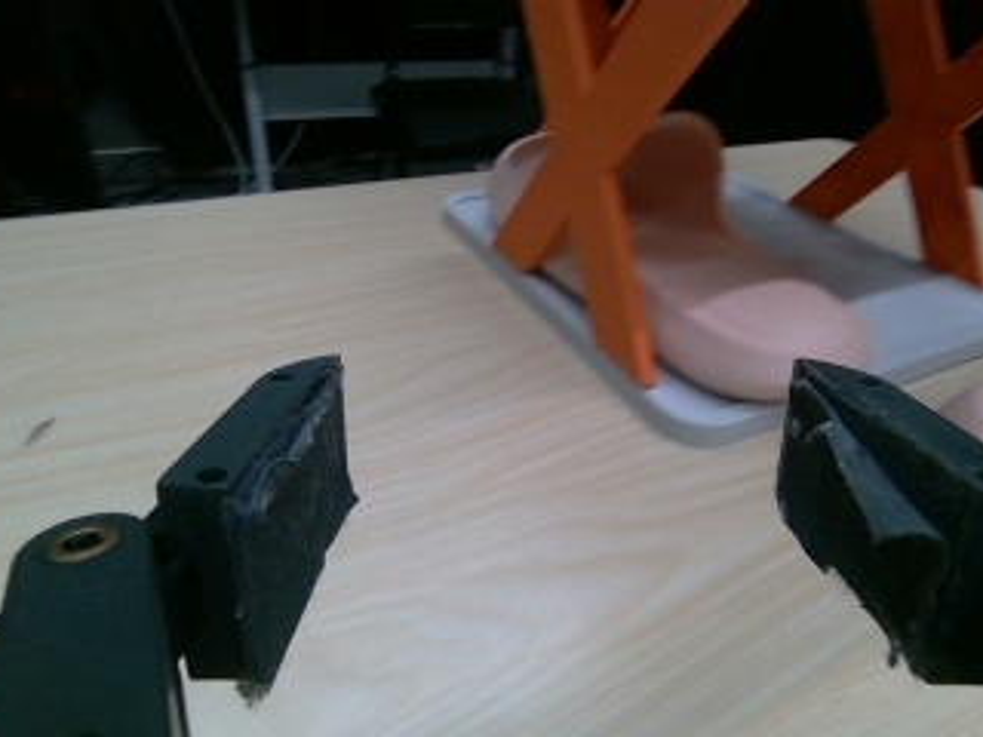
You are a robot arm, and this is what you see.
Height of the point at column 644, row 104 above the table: 11.8 cm.
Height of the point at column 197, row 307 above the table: 0.0 cm.
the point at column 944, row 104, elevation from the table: 10.3 cm.
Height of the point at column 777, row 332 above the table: 4.1 cm.
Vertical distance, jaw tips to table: 10.4 cm.
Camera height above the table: 17.4 cm.
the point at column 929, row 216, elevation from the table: 4.3 cm.
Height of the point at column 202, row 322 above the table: 0.0 cm.
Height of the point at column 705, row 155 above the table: 7.5 cm.
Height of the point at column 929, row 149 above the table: 7.7 cm.
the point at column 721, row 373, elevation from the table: 2.4 cm.
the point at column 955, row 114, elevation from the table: 9.9 cm.
